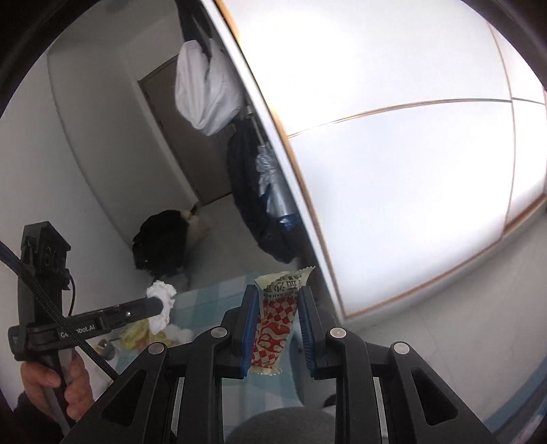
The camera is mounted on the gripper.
<question>What distance separates the spot at pixel (281,210) from the camera, in cm? Answer in a sentence.</question>
<answer>It's 51 cm away.</answer>
<question>Based on this photo, what's the distance between the spot at pixel (223,148) and the spot at pixel (408,319), in cm? Tell me briefly.</question>
<answer>Looks like 251 cm.</answer>
<question>From where this photo was taken, how far away is the spot at pixel (128,249), in cm? Tell me briefly.</question>
<answer>Estimated at 129 cm.</answer>
<question>In terms of distance from the camera, does the spot at pixel (108,311) exceed the spot at pixel (408,319)?</question>
<answer>nope</answer>
